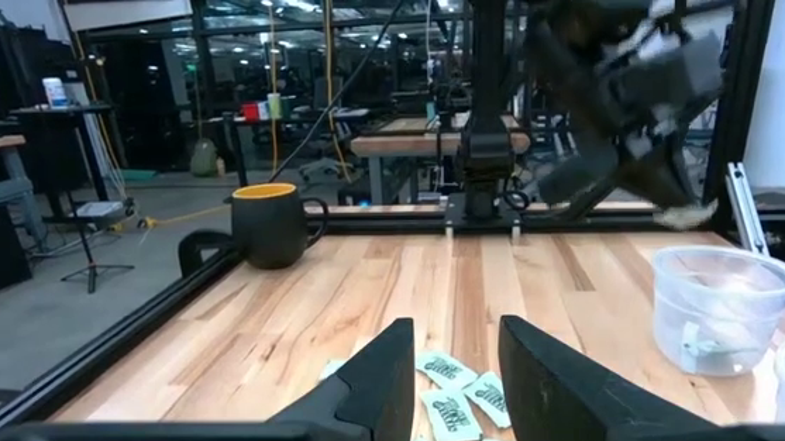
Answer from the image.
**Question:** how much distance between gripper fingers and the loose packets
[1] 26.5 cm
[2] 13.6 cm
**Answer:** [1] 26.5 cm

